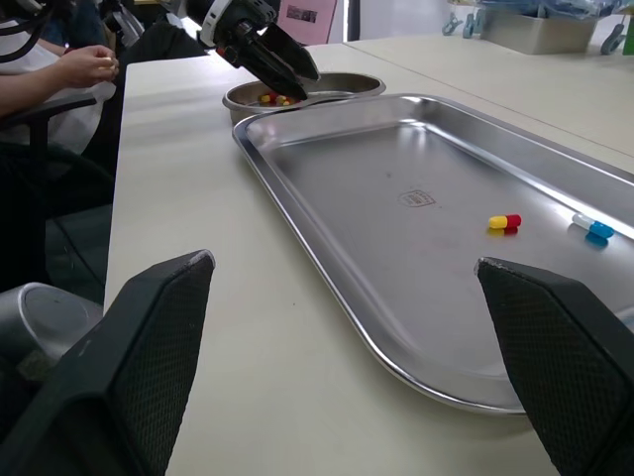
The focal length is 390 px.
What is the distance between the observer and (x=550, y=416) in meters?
0.072

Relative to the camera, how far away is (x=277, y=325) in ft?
0.569

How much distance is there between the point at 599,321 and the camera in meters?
0.066

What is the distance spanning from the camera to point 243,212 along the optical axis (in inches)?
10.00

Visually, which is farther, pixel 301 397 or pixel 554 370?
pixel 301 397

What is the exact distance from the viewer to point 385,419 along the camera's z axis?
134mm

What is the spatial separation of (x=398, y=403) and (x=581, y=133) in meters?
0.329

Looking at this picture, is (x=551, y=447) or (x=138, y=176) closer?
(x=551, y=447)

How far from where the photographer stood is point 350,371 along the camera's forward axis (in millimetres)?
152

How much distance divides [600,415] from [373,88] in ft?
1.369

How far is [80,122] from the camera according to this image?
90.0cm

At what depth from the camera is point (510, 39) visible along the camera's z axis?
644 millimetres

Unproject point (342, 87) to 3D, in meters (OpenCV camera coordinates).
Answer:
(0.032, -0.178, 0.453)

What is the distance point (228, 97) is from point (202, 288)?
34.5 centimetres

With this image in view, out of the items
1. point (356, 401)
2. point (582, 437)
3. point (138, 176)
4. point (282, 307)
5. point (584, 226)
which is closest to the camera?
point (582, 437)

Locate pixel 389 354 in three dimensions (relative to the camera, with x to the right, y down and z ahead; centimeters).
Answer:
(2.6, 4.1, 13.5)

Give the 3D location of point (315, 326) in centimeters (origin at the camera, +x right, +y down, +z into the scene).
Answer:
(0.0, 3.9, 17.2)

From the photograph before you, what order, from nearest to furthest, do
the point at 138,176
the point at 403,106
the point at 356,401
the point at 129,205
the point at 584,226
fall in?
the point at 356,401 < the point at 584,226 < the point at 129,205 < the point at 138,176 < the point at 403,106

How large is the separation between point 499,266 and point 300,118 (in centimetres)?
28.7

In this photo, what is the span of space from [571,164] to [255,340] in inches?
9.35

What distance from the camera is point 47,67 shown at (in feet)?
2.694

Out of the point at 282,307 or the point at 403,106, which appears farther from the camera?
the point at 403,106

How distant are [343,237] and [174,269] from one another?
15.3cm
